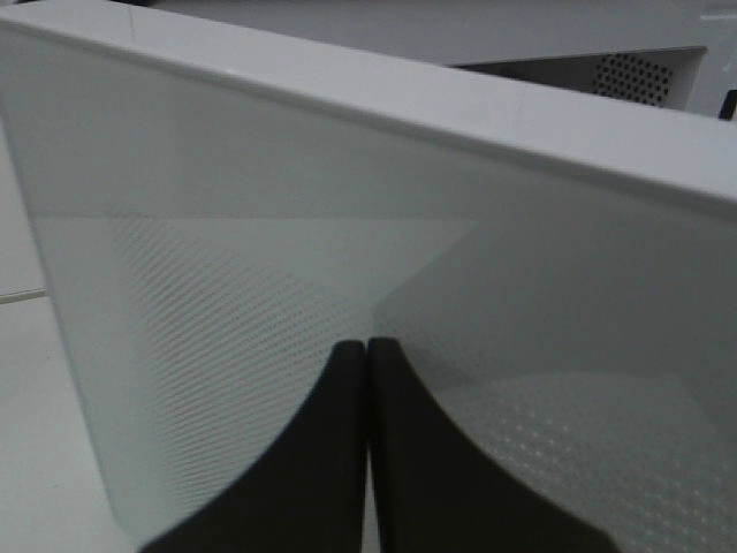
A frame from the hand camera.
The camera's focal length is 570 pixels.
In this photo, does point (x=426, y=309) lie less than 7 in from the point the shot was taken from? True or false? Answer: True
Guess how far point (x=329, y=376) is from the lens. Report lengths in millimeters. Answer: 101 mm
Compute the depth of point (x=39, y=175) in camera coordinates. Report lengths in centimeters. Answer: 18.2 cm
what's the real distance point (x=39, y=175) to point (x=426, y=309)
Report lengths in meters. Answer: 0.139 m
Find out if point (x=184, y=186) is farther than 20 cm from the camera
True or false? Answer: False
